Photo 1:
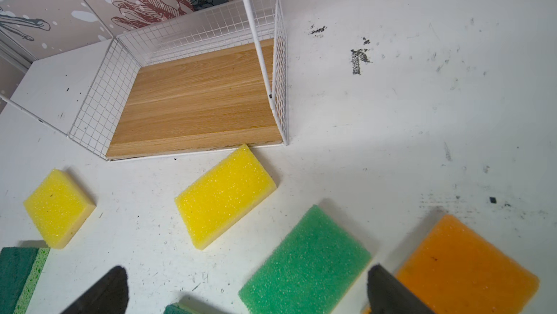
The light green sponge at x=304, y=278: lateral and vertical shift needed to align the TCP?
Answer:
right by 5.6 cm; down by 12.4 cm
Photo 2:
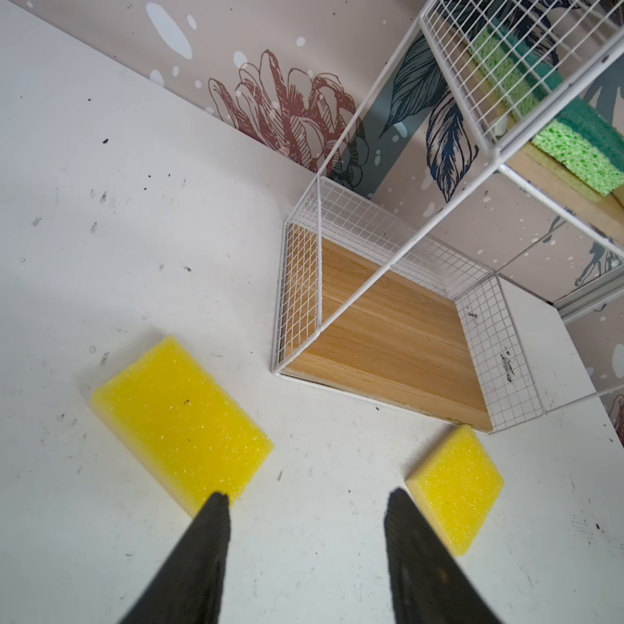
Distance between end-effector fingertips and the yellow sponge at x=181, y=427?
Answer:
~17.4 cm
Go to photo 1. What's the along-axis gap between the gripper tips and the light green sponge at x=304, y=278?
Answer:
~8.6 cm
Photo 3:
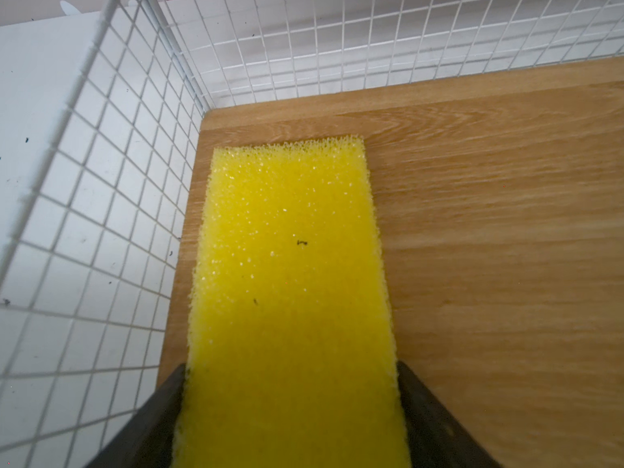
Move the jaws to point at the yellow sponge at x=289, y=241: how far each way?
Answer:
right by 0.1 cm; up by 3.5 cm
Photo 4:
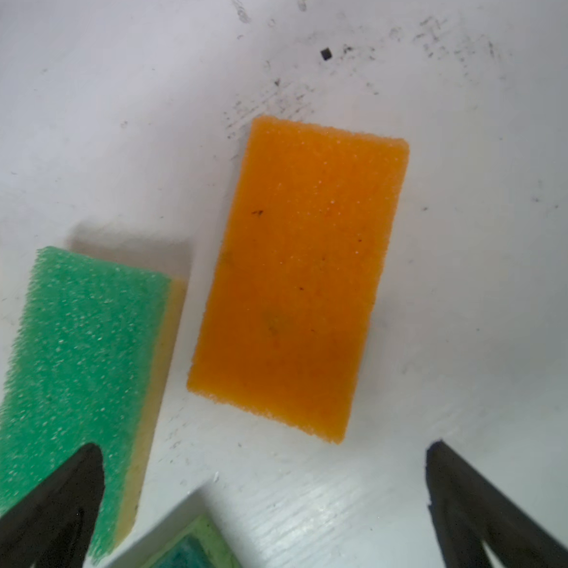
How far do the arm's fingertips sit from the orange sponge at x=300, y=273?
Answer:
~6.6 cm
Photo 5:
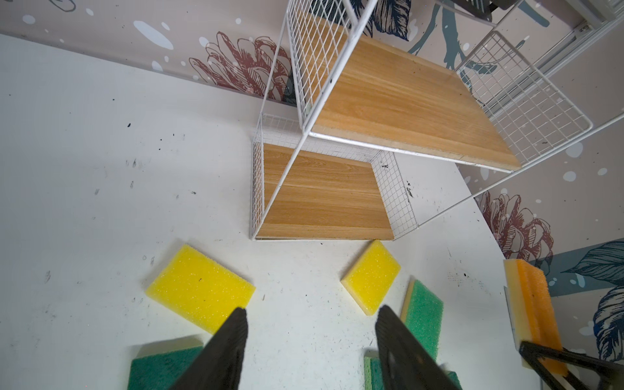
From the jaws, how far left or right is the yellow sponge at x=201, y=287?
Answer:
left by 13.9 cm
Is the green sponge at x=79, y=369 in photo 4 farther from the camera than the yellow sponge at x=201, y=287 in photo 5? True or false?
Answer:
false
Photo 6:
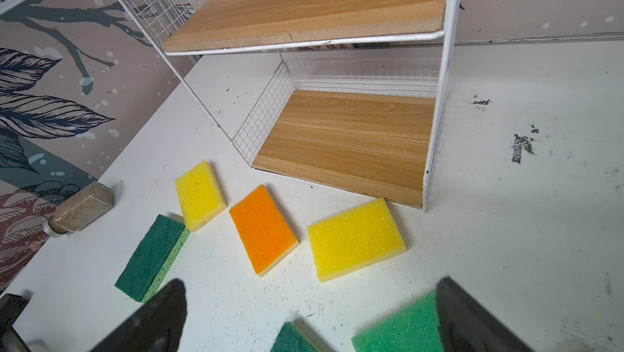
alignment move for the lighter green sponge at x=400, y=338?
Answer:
right by 9.3 cm; down by 19.3 cm
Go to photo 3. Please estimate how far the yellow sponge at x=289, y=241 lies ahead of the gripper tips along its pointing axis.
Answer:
~2.5 cm
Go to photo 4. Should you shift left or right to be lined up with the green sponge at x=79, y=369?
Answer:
left
